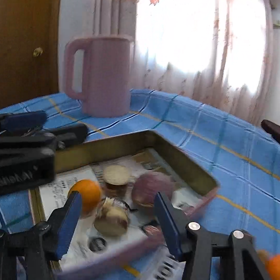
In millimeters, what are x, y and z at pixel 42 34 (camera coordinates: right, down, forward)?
(-569, -684, 690)

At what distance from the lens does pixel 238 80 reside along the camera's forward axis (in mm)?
1444

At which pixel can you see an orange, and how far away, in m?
(87, 195), 0.150 m

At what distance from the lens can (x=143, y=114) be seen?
44.0 centimetres

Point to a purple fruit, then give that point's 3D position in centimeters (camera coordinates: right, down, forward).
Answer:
(150, 187), at (1.1, 4.7, 15.4)

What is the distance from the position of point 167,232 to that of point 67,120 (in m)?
0.351

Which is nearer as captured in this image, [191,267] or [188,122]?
[191,267]

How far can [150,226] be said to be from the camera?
0.158 m

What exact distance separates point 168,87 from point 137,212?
3.810ft

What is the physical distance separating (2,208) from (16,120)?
0.114 metres

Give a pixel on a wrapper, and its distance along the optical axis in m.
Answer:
[111,220], 0.130 m

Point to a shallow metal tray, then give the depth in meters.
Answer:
(188,161), 0.212 meters

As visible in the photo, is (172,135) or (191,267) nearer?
(191,267)

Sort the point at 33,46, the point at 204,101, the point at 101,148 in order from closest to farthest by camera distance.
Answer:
the point at 101,148 → the point at 33,46 → the point at 204,101

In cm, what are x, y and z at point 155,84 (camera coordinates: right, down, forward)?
(11.9, -40.2, 110.5)

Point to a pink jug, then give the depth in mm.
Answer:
(102,76), 357 mm

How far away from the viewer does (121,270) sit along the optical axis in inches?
4.30

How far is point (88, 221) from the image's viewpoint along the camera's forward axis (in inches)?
5.93

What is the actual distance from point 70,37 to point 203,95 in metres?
1.125

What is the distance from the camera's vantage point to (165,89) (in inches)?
46.80

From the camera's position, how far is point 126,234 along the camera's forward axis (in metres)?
0.145

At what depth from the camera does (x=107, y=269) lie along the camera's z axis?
99 mm
